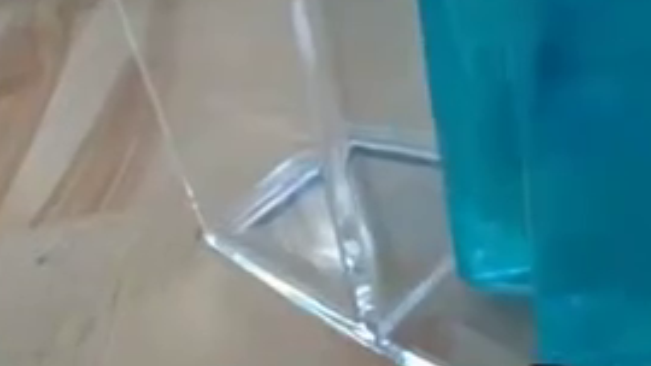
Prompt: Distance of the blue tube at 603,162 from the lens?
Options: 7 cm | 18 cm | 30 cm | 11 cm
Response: 11 cm

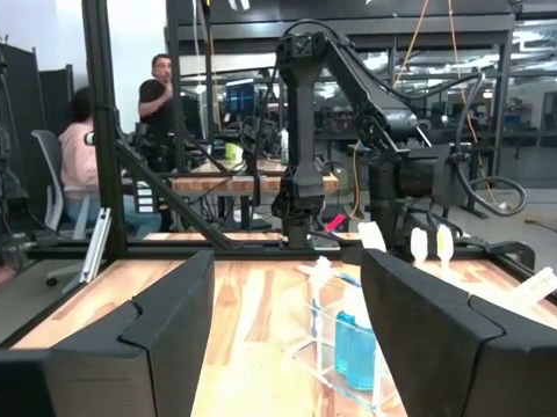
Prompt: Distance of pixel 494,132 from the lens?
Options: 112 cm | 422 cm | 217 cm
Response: 422 cm

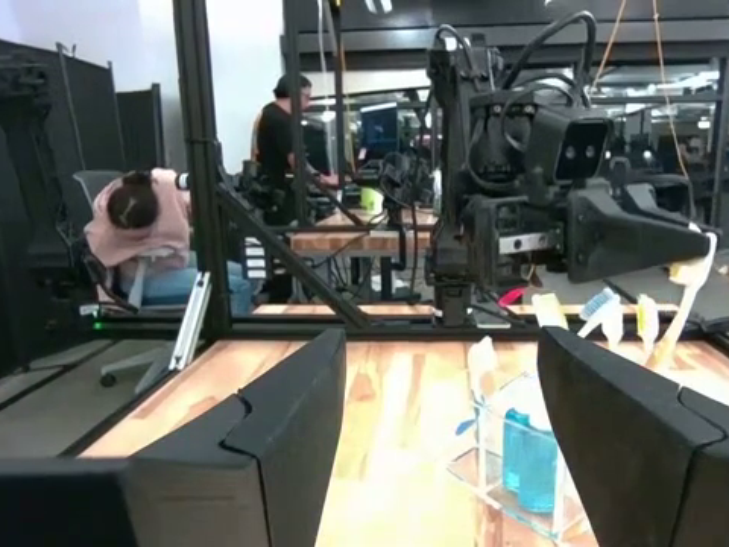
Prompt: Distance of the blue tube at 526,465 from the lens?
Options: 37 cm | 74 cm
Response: 37 cm

